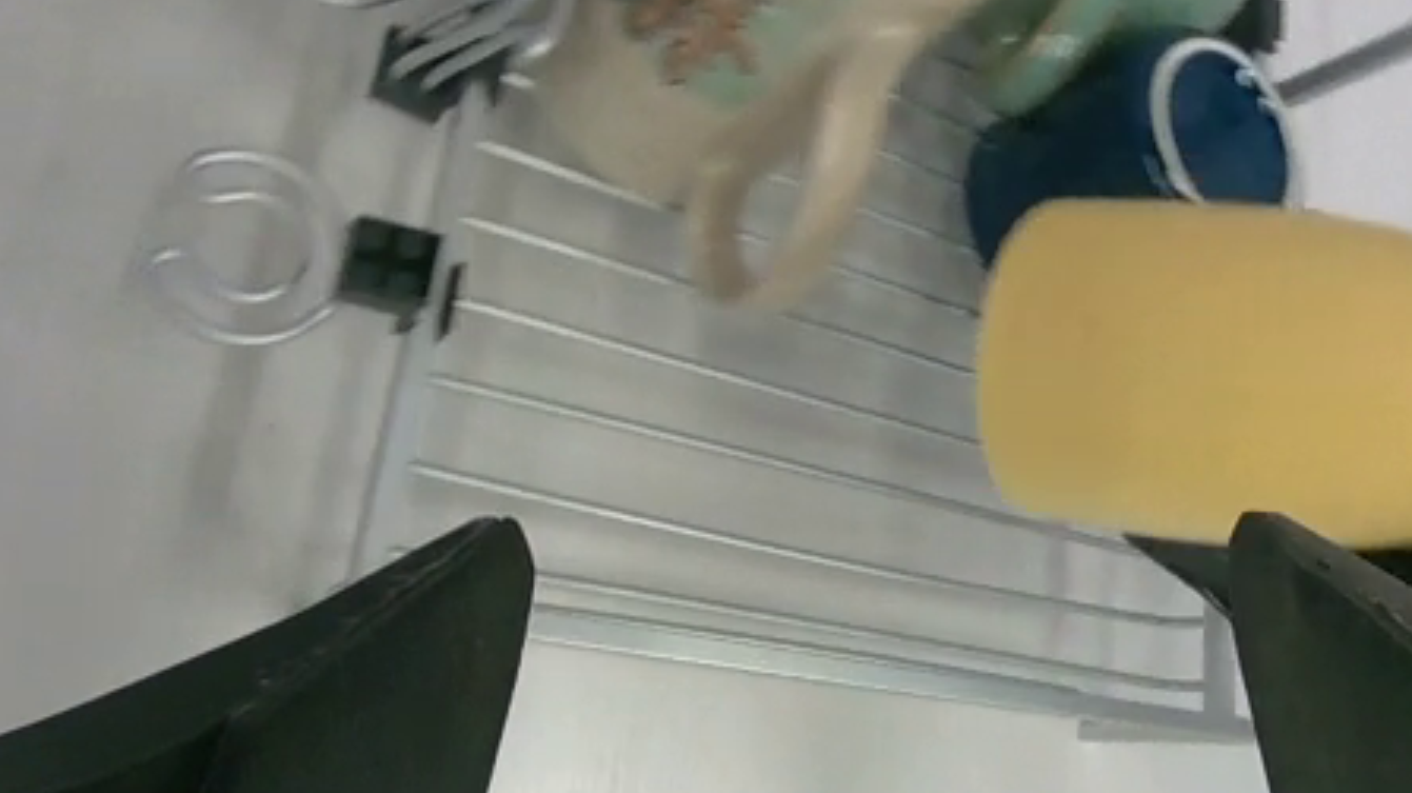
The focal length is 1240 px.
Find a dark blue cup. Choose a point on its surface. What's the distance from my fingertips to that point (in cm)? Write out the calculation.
Where the fingertips would meet: pixel (873, 546), depth ≈ 14.9 cm
Dark blue cup: pixel (1189, 146), depth ≈ 39.0 cm
Forward = object depth − fingertip depth = 39.0 − 14.9 = 24.1 cm
Right of the fingertips ≈ 10.1 cm
Down from the fingertips ≈ -9.5 cm
Straight-line distance = √(forward² + right² + down²) = √(24.1² + 10.1² + (-9.5)²) = 27.8 cm
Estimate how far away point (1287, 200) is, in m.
0.411
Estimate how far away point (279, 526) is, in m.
0.338
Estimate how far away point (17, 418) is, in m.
0.309
